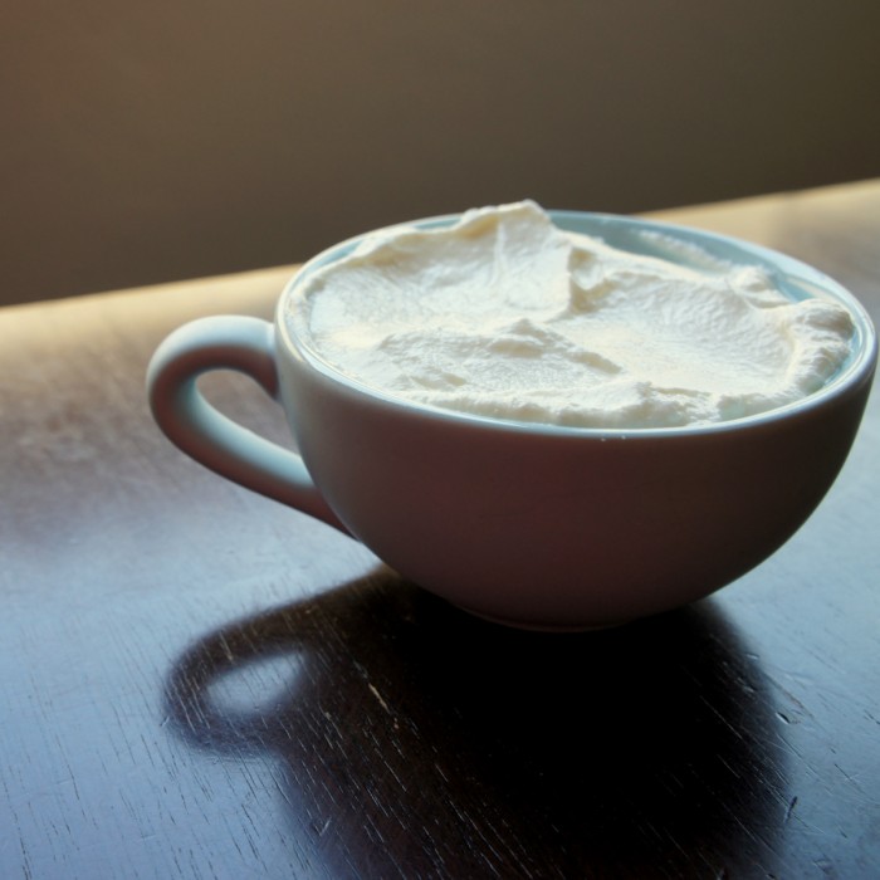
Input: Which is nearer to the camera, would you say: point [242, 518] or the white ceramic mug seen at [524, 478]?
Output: The closer one is the white ceramic mug seen at [524, 478].
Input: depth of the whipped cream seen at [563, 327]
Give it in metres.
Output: Depth: 0.325 metres.
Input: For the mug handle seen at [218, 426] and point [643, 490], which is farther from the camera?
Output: My answer is the mug handle seen at [218, 426].
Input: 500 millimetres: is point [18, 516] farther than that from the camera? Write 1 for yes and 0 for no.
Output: 0
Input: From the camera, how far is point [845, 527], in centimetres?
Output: It's 35.3 centimetres away.
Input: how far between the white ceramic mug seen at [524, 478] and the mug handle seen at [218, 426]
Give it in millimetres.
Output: My estimate is 82 millimetres.
